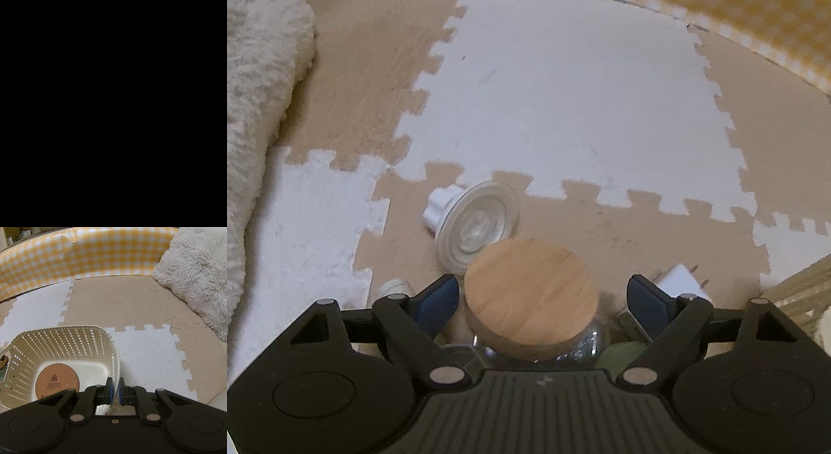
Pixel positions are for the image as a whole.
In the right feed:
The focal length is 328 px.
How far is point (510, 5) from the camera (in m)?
0.31
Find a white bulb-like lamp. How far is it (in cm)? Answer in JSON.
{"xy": [476, 226], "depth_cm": 16.8}
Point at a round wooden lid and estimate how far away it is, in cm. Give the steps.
Position in the image: (530, 299)
Endpoints: (466, 307), (593, 278)
Span in pixels = √((593 - 466)² + (307 - 278)²) = 130 px
Real span ≈ 5.4 cm
Depth = focal length × real span / span in pixels = 328 × 5.4 / 130 = 13.6 cm
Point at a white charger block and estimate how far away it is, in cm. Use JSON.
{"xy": [682, 281], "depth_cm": 17.4}
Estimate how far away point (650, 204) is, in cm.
22.2
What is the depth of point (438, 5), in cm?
29.5
